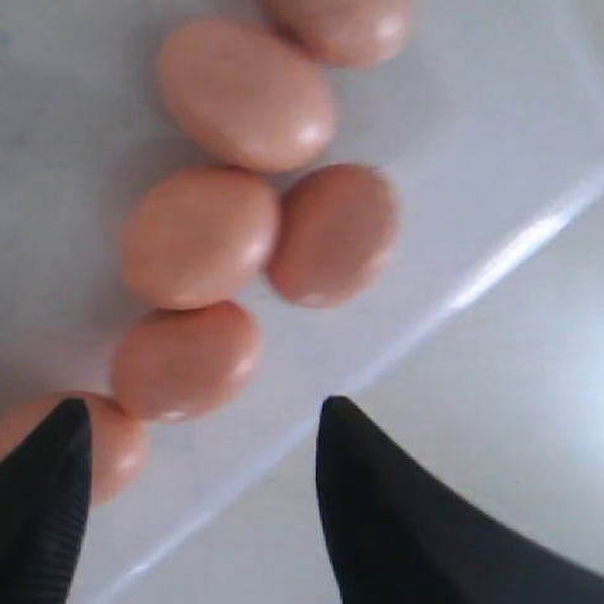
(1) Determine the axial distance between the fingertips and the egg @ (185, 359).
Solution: around 0.079 m
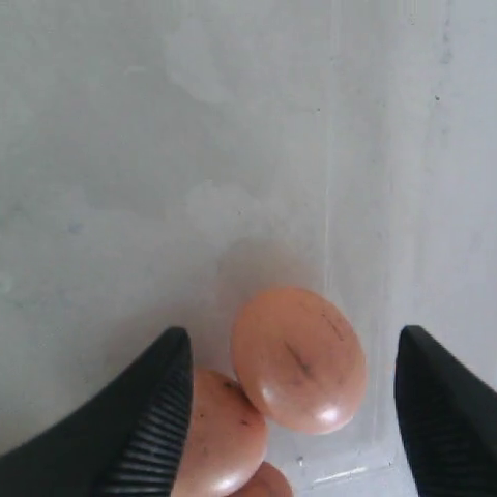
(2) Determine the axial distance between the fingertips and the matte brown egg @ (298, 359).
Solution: around 0.038 m
